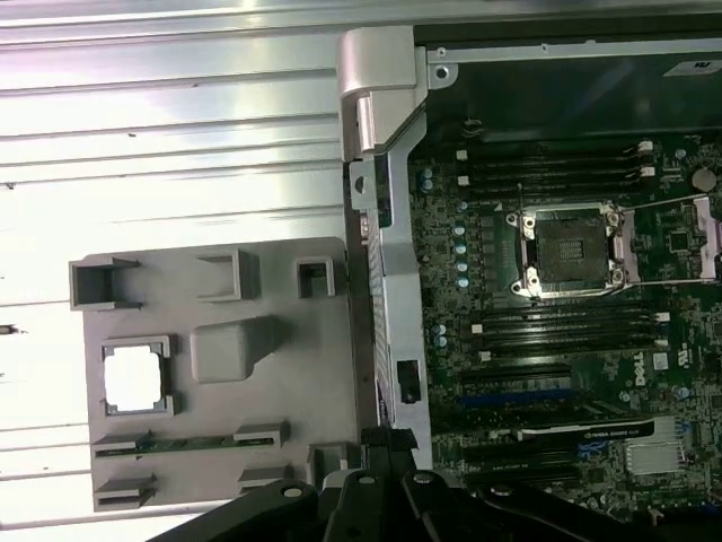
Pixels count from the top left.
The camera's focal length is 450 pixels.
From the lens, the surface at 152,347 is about thirty-five centimetres away.
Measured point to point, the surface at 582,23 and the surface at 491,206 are sixteen centimetres apart.
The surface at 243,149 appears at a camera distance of thirty-eight centimetres.
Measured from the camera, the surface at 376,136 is twenty-one centimetres away.
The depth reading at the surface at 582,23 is twenty-one centimetres.
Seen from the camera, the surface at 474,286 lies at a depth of thirty-six centimetres.
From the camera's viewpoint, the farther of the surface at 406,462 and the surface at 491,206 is the surface at 491,206.
